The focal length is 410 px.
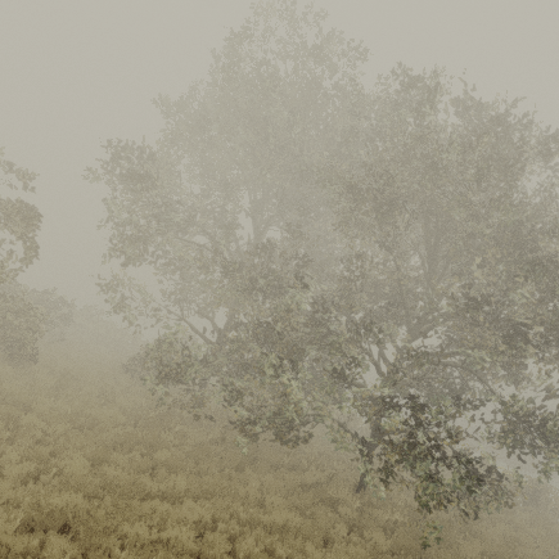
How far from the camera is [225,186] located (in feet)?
55.3

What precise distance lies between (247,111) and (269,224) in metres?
4.20

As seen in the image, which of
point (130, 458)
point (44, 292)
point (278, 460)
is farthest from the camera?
point (44, 292)

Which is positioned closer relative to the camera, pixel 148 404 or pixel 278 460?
pixel 278 460

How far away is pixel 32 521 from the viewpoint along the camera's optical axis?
6.56m

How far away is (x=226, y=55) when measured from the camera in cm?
1500

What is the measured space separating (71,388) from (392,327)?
10781 millimetres

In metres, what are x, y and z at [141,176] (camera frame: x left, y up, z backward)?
(4.26, 3.13, -13.66)

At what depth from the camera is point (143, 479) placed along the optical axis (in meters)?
8.23

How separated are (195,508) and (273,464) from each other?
5.39m

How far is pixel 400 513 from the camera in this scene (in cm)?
1085

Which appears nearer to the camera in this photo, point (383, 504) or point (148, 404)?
point (383, 504)

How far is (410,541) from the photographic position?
8.83 m

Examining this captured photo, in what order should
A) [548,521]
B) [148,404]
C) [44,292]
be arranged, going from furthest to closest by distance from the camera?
[44,292]
[548,521]
[148,404]

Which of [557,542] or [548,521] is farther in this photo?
[548,521]

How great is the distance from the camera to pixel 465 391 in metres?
13.8

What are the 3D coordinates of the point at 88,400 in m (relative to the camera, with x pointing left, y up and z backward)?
(6.10, -3.94, -13.24)

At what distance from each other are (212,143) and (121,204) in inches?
204

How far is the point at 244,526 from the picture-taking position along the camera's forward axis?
27.5ft

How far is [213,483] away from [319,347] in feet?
16.7

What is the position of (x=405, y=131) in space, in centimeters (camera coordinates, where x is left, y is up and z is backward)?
(-332, 377, -1099)

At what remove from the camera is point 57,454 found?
8.79 meters

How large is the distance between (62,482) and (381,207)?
941 centimetres
